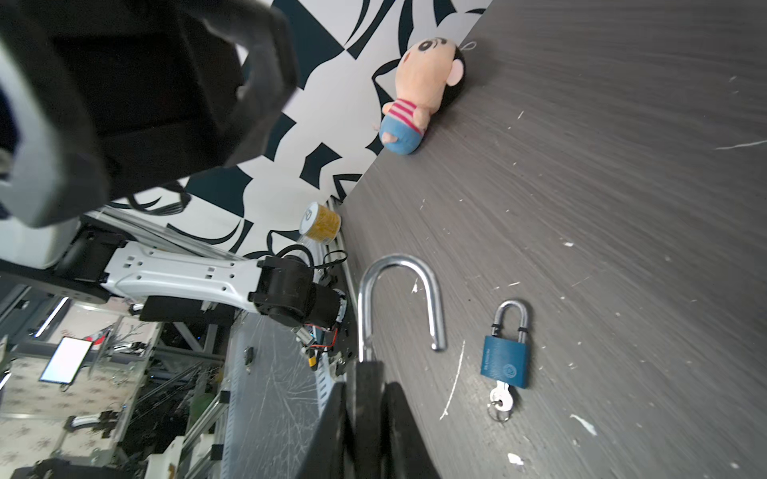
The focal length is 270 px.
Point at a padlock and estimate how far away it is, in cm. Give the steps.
Pixel: (504, 356)
Edges: (502, 381), (512, 300)
Size in pixels = sqrt((512 - 502)^2 + (381 - 300)^2) = 82 px
Physical size: about 7.1 cm
Depth = focal length * physical size / size in pixels = 270 * 7.1 / 82 = 23.4 cm
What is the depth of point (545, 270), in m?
0.251
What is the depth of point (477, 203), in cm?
33.9
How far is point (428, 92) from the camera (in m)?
0.415
